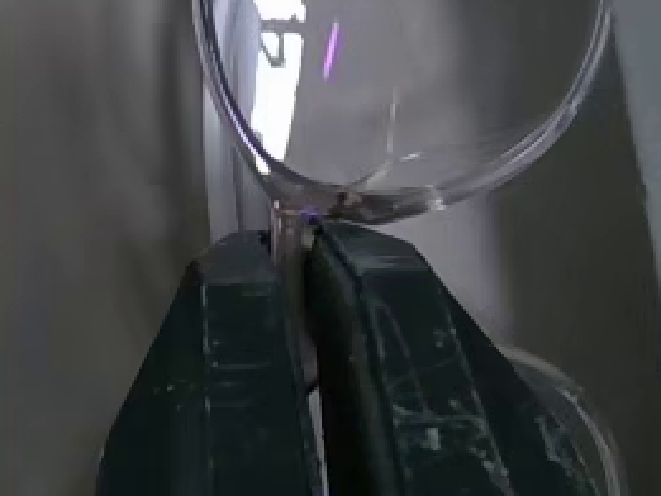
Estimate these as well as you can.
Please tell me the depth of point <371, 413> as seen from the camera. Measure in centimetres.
Estimated at 7.0 cm.

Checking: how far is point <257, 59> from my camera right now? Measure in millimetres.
It's about 112 mm away.

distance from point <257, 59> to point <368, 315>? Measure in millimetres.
My estimate is 44 mm.

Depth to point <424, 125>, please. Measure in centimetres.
Close to 11.1 cm.

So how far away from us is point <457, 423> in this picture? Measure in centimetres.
Around 6.9 cm.

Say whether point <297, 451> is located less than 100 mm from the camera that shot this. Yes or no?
yes

